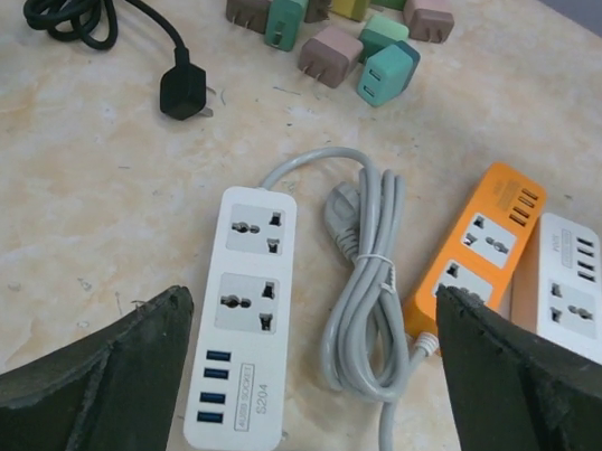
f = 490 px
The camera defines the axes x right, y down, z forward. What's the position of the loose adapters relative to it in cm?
(1.5, -15.1, 40.7)

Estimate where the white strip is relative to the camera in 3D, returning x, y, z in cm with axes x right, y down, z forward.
(-3.7, 4.4, 26.8)

